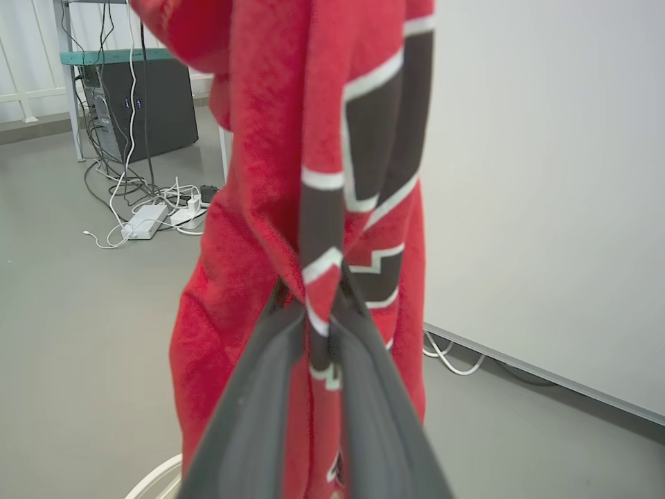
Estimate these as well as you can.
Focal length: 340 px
* **the point at column 6, row 147 distance to camera:** 1.899 m.
* **range delta the point at column 474, row 422 minus the point at column 591, row 115:** 0.185 m.
* **the point at column 538, row 326 depth value:** 0.593 m.
* **depth to the point at column 516, row 431:** 0.606 m.
